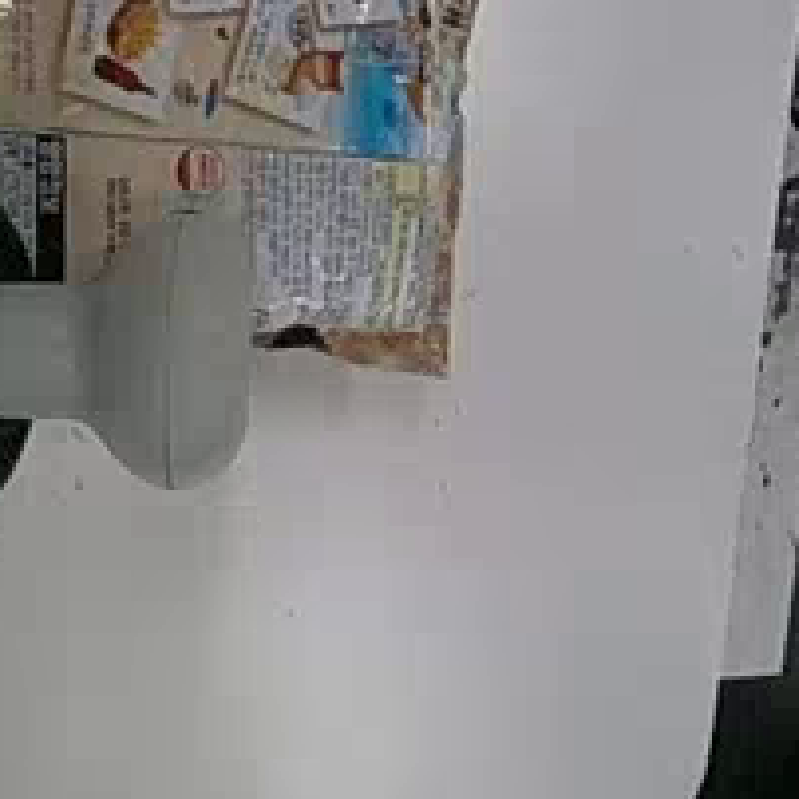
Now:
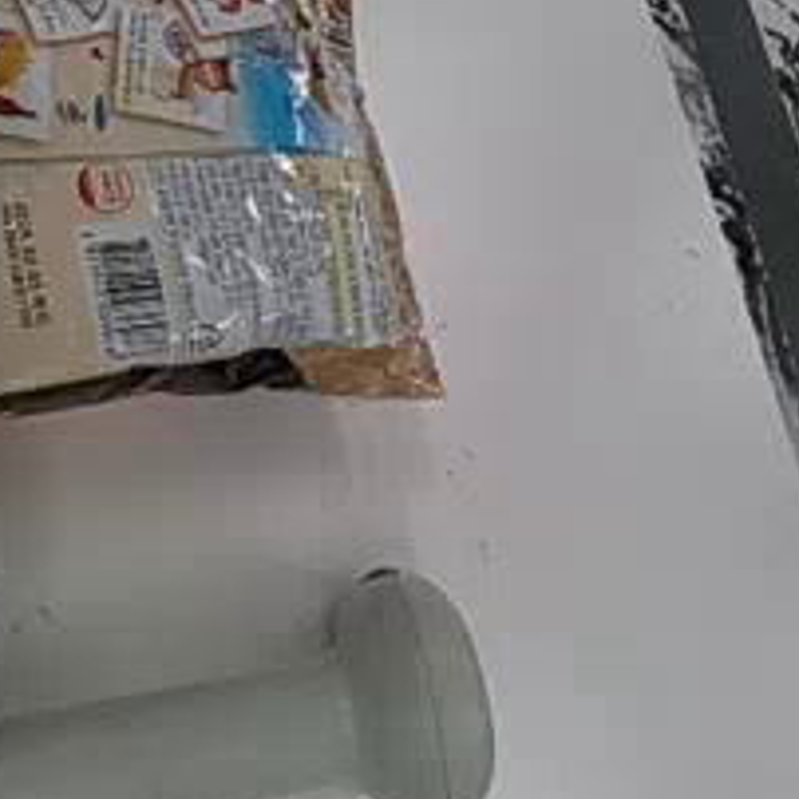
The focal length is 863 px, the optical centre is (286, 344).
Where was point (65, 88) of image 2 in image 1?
[186, 68]
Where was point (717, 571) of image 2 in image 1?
[634, 540]
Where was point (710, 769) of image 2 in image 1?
[563, 686]
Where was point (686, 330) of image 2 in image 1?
[696, 327]
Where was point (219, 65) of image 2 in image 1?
[332, 60]
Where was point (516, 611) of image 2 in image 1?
[452, 544]
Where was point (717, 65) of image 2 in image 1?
out of view
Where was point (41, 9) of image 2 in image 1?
out of view
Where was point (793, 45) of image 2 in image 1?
out of view
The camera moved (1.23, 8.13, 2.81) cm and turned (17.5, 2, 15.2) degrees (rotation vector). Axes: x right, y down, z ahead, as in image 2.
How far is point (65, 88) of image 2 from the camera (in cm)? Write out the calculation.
Match in image 1: (186, 68)
Lens distortion: small
Corrected for the turn = (186, 68) rotated by (-17.5, -2, -15.2) degrees = (128, 375)
Parallax in y = 375 - 88 = 287 px
Pixels from centre = 375 - 344 = 31 px
Depth = (focal length × move down - pixels from centre × move ahead) / parallax = (863 × 8.13 - 31 × 2.81) / 287 = (7016.19 - 87.11) / 287 = 6929.08 / 287 = 24.1 cm
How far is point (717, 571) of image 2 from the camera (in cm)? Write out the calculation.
Match in image 1: (634, 540)
Lens distortion: small
Corrected for the turn = (634, 540) rotated by (-17.5, -2, -15.2) degrees = (714, 729)
Parallax in y = 729 - 571 = 158 px
Pixels from centre = 729 - 344 = 385 px
Depth = (focal length × move down - pixels from centre × move ahead) / parallax = (863 × 8.13 - 385 × 2.81) / 158 = (7016.19 - 1081.85) / 158 = 5934.34 / 158 = 37.6 cm
